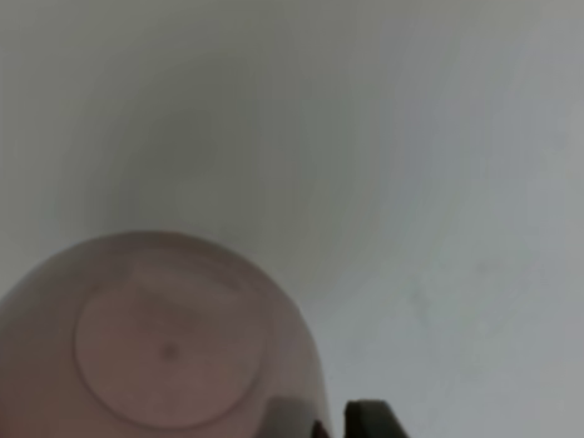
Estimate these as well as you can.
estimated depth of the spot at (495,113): 18.0 cm.
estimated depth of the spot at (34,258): 20.0 cm.
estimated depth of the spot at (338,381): 20.3 cm.
